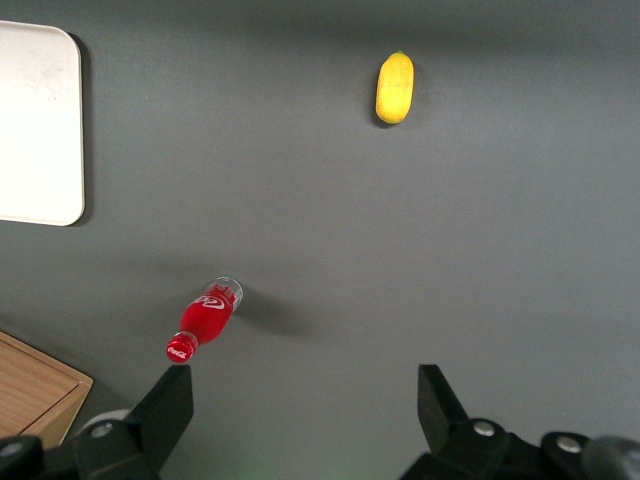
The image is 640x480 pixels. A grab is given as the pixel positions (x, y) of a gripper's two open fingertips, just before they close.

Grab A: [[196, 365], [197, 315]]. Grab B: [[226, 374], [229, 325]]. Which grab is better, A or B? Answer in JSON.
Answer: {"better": "A", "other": "misses"}

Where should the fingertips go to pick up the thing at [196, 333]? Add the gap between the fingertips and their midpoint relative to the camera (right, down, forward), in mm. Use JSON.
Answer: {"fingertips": [[164, 322], [214, 348]], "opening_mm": 62, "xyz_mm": [-152, 107, 432]}

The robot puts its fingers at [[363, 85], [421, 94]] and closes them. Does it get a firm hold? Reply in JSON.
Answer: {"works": true}

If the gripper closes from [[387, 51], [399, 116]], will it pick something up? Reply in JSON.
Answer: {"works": false, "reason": "finger_hits_object"}

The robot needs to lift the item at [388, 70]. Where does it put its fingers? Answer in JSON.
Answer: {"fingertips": [[368, 88], [416, 91]]}

